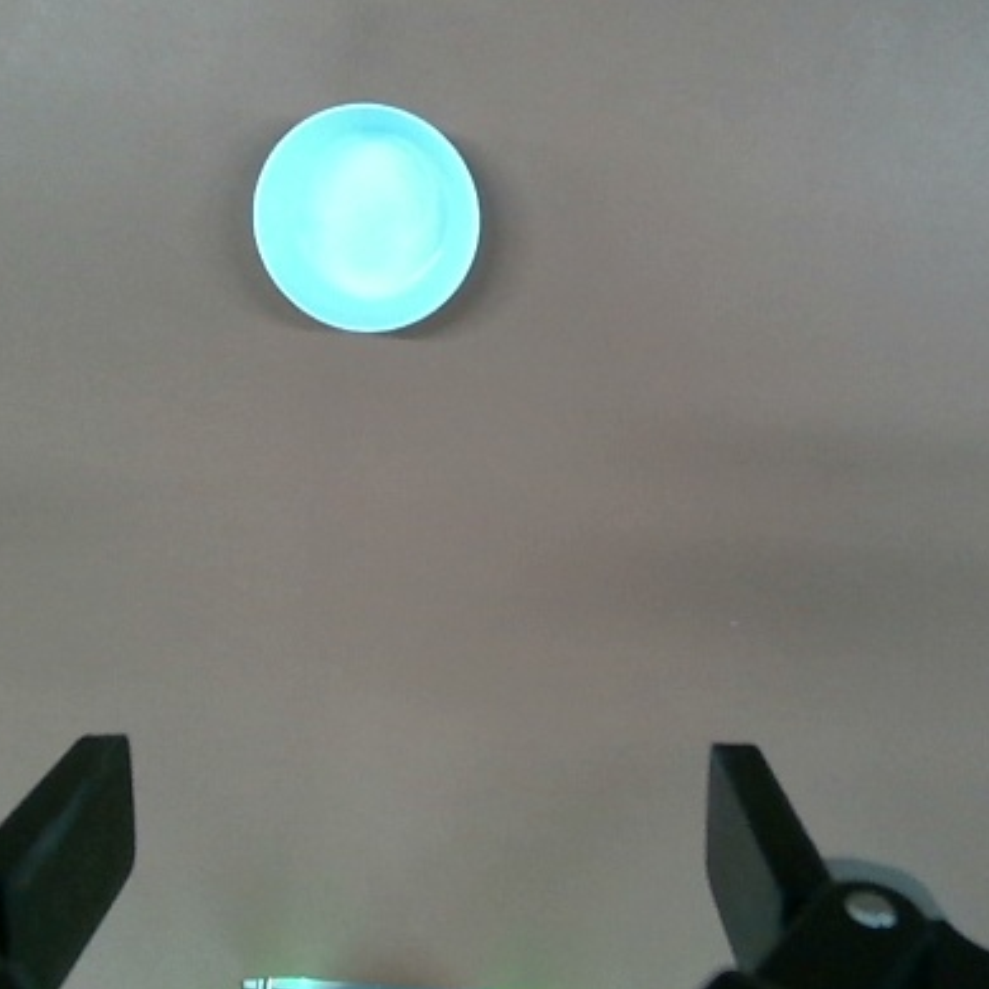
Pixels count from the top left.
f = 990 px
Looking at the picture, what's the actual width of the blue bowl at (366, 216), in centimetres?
12.3 centimetres
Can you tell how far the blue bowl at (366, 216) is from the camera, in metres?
0.559 metres
